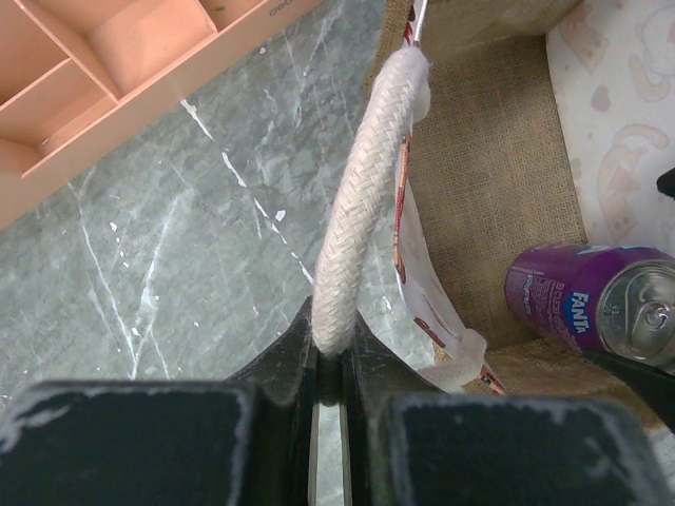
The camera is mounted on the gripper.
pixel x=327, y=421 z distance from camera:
31.6 cm.
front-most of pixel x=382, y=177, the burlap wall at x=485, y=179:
Pixel x=382, y=177.
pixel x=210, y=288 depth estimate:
31.3 cm.
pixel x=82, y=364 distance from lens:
32.0 cm.
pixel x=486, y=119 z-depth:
29.5 cm.
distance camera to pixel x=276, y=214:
30.8 cm.
